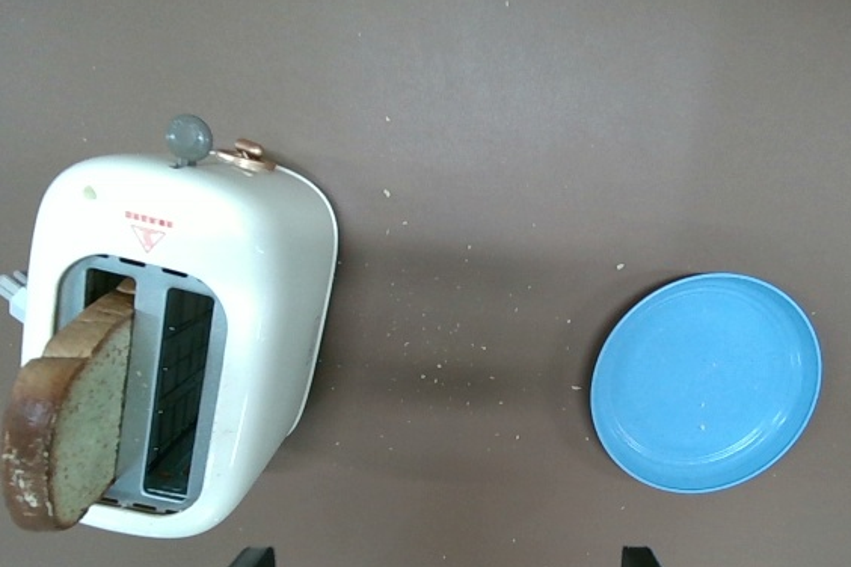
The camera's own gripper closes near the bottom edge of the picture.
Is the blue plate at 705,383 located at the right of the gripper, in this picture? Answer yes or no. Yes
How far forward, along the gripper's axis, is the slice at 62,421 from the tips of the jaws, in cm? 10.1 centimeters
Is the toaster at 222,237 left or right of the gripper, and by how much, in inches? 5.0 inches to the left
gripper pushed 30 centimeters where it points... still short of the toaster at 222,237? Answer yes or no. No
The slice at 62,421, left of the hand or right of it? Left
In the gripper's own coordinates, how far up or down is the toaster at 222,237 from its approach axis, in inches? 4.0 inches up
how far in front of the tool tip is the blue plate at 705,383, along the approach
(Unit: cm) 34.7 centimeters
